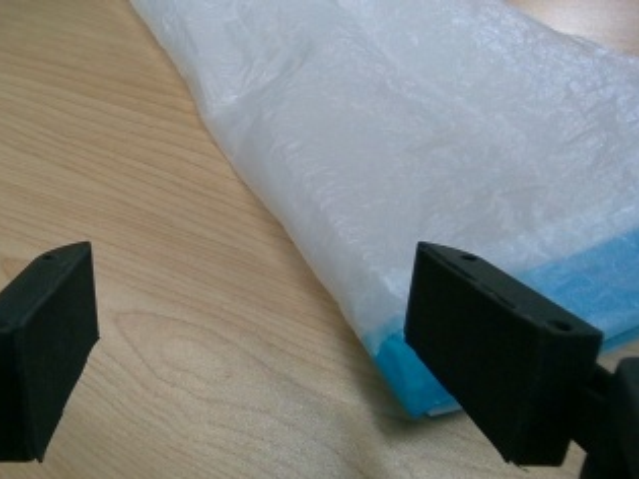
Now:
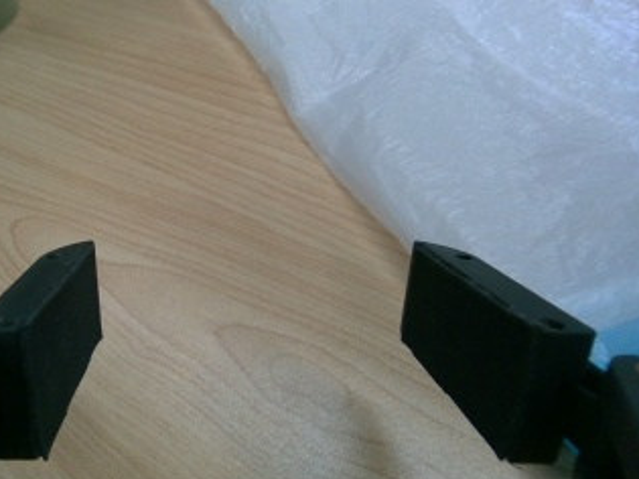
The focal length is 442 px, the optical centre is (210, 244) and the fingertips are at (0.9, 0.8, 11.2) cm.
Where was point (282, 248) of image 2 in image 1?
[183, 241]
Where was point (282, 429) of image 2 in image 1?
[167, 401]
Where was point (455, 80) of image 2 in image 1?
[347, 82]
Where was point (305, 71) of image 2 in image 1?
[217, 77]
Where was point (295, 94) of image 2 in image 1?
[207, 98]
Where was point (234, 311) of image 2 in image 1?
[133, 299]
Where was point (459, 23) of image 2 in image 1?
[362, 29]
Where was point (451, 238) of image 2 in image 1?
[322, 224]
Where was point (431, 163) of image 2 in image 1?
[312, 158]
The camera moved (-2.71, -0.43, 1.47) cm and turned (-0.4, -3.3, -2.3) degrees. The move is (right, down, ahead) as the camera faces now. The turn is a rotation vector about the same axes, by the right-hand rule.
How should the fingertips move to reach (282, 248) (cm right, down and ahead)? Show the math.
Match in image 1: (183, 241)
Lens distortion: small
With the camera's turn undone = (183, 241) rotated by (0.4, 3.3, 2.3) degrees = (209, 237)
Shift in x = 209 - 282 = -73 px
Pixels from centre = 209 - 210 = -1 px
Depth = (focal length * move right - pixels from centre * move ahead) / shift = (442 * (-2.71) - (-1) * 1.47) / (-73) = (-1197.82 - (-1.47)) / (-73) = -1196.35 / (-73) = 16.4 cm
Right of the camera = (x - centre x) * depth / focal length = (282 - 210) * 16.4 / 442 = 2.7 cm
Down from the camera = (y - centre y) * depth / focal length = (248 - 244) * 16.4 / 442 = 0.1 cm
Offset = (right, down, depth) - fingertips = (2.7, 0.1, 16.4) - (0.9, 0.8, 11.2) = (1.8, -0.7, 5.2) cm
Between the fingers? no
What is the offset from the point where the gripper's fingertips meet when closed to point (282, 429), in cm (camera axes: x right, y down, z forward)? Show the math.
Match in image 1: (167, 401)
Lens distortion: small
With the camera's turn undone = (167, 401) rotated by (0.4, 3.3, 2.3) degrees = (186, 396)
Shift in x = 186 - 282 = -96 px
Pixels from centre = 186 - 210 = -24 px
Depth = (focal length * move right - pixels from centre * move ahead) / shift = (442 * (-2.71) - (-24) * 1.47) / (-96) = (-1197.82 - (-35.28)) / (-96) = -1162.54 / (-96) = 12.1 cm
Right of the camera = (x - centre x) * depth / focal length = (282 - 210) * 12.1 / 442 = 2.0 cm
Down from the camera = (y - centre y) * depth / focal length = (429 - 244) * 12.1 / 442 = 5.1 cm
Offset = (right, down, depth) - fingertips = (2.0, 5.1, 12.1) - (0.9, 0.8, 11.2) = (1.1, 4.3, 0.9) cm
Between the fingers? no
